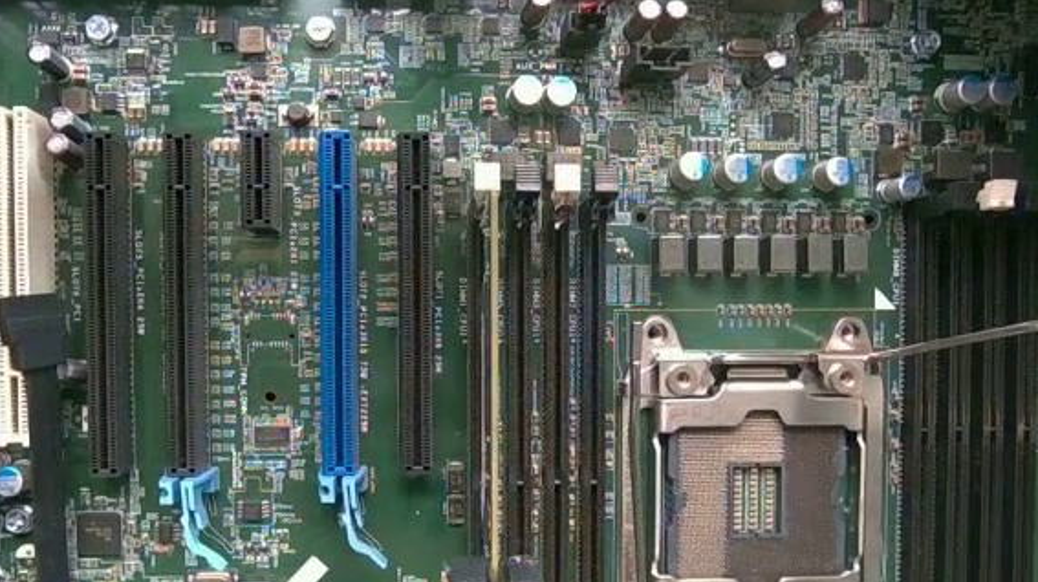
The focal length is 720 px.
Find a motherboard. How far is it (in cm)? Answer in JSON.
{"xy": [434, 279], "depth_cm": 19.8}
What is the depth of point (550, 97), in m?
0.192
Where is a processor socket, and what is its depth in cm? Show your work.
Position in the image: (751, 454)
Edge pixels: (619, 495), (881, 495)
Apparent span = 881 - 619 = 262 px
Physical span ≈ 7.7 cm
Distance from the camera = focal length × physical span / apparent span = 720 × 7.7 / 262 = 21.2 cm
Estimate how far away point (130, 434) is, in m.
0.195
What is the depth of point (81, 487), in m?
0.197
